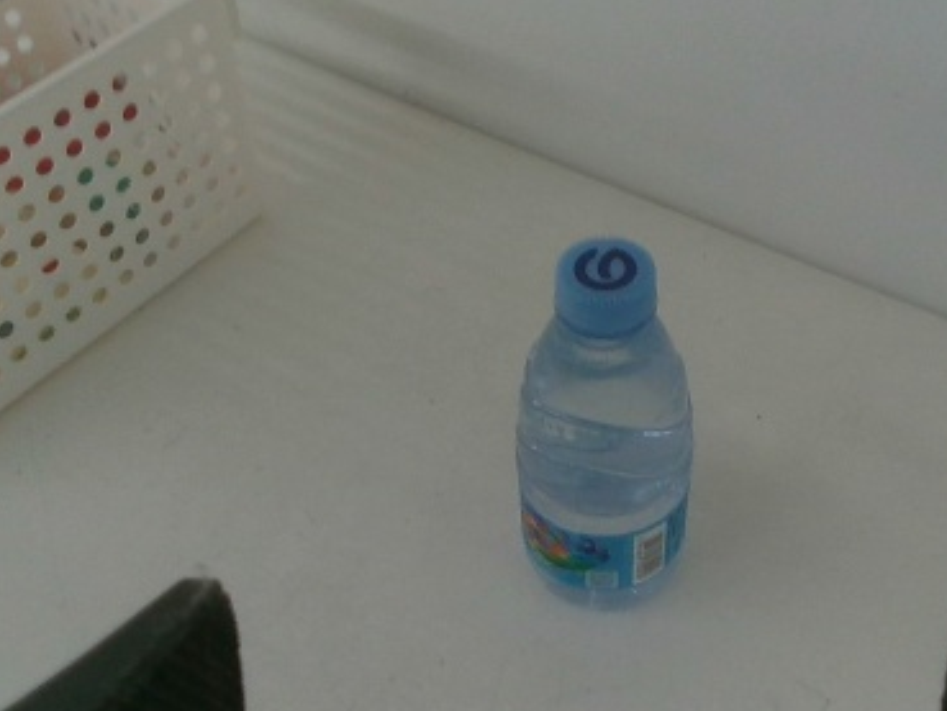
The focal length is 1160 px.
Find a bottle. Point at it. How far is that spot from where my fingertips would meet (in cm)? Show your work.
Where the fingertips would meet: pixel (593, 666), depth ≈ 11.9 cm
Bottle: pixel (606, 414), depth ≈ 37.3 cm
Forward = object depth − fingertip depth = 37.3 − 11.9 = 25.4 cm
Right of the fingertips ≈ 1.8 cm
Down from the fingertips ≈ -1.3 cm
Straight-line distance = √(forward² + right² + down²) = √(25.4² + 1.8² + (-1.3)²) = 25.5 cm
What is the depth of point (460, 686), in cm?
44.3
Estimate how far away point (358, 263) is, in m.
0.593
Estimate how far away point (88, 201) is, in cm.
52.5
